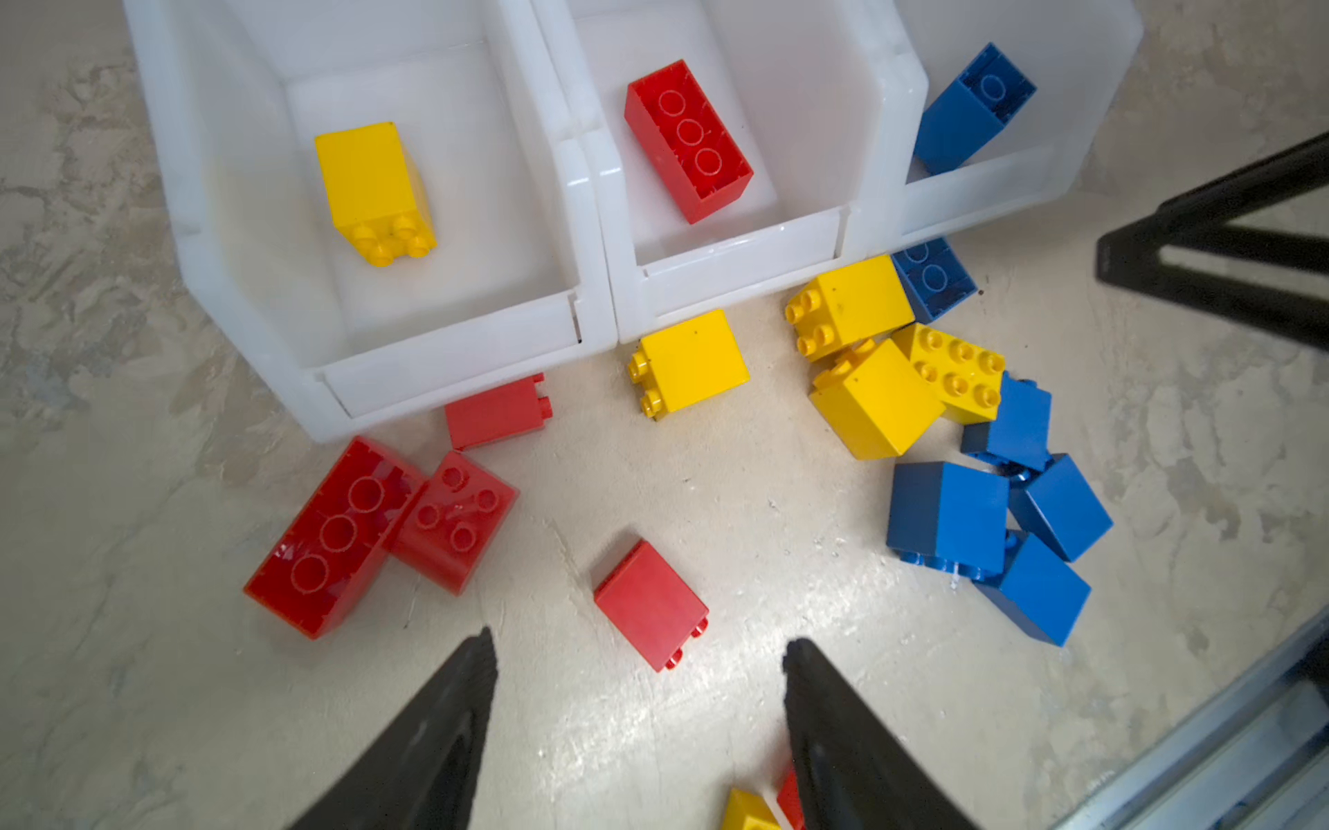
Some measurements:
How wide should I open the fingers to get around the small red brick at <646, 599>? Answer: Roughly 40 mm
distance the yellow brick at <374, 191> and the small red brick at <646, 599> Answer: Roughly 187 mm
